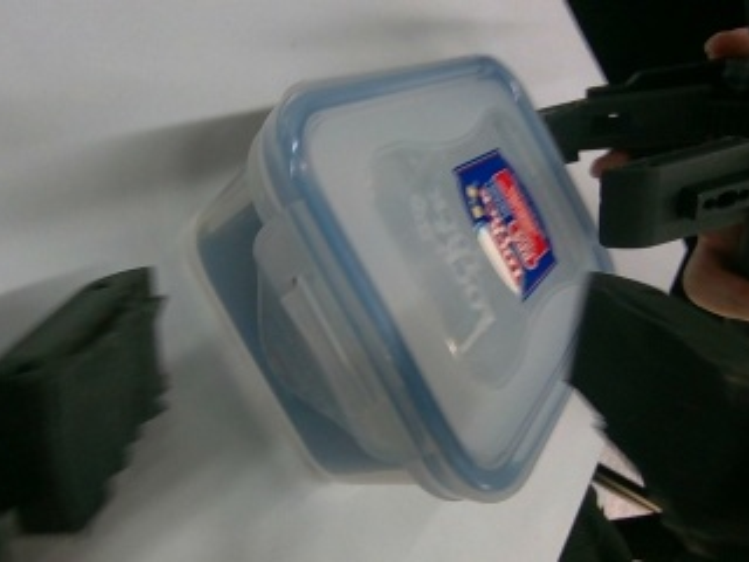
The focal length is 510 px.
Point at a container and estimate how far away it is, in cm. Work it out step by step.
Pixel: (399, 251)
Endpoints: (307, 83), (527, 470)
Apparent size = sqrt((527 - 307)**2 + (470 - 83)**2) = 445 px
Actual size ~ 9.2 cm
Distance from the camera = focal length * actual size / apparent size = 510 * 9.2 / 445 = 10.5 cm
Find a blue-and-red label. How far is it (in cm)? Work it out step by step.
Pixel: (513, 237)
Endpoints: (478, 157), (535, 286)
Apparent size = sqrt((535 - 478)**2 + (286 - 157)**2) = 141 px
Actual size ~ 3.7 cm
Distance from the camera = focal length * actual size / apparent size = 510 * 3.7 / 141 = 13.4 cm
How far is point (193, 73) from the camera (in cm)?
14.9
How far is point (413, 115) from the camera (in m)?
0.121
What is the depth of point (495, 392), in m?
0.107
